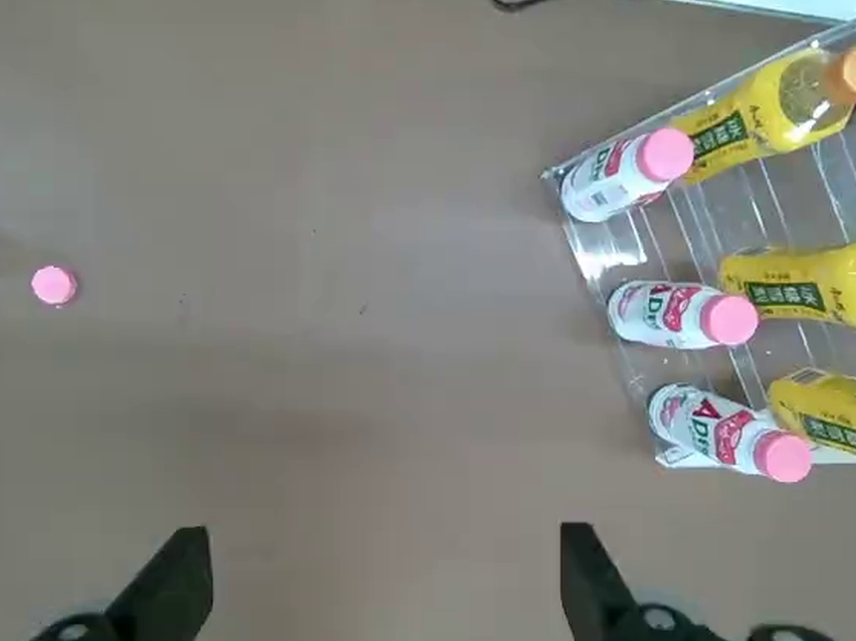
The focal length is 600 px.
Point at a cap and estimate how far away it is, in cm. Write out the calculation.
Position in the image: (55, 283)
Edge pixels: (33, 278), (75, 292)
Span in the image = √((75 - 33)² + (292 - 278)²) = 44 px
True span ≈ 4.7 cm
Depth = focal length × true span / span in the image = 600 × 4.7 / 44 = 64.1 cm
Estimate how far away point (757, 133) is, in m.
0.41
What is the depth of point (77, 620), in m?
0.10
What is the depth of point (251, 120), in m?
0.63
